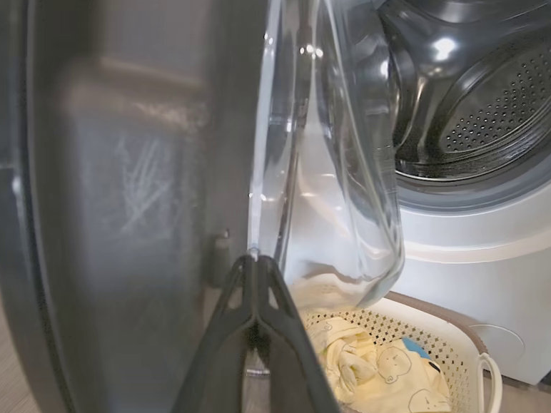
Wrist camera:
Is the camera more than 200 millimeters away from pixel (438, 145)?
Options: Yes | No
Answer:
Yes
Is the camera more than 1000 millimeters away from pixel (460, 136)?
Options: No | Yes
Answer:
No
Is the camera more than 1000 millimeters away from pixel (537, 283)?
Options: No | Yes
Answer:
No
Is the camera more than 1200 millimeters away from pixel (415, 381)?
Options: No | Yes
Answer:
No
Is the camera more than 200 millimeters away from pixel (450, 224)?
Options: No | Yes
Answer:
Yes
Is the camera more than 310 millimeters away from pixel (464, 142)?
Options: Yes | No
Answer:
Yes
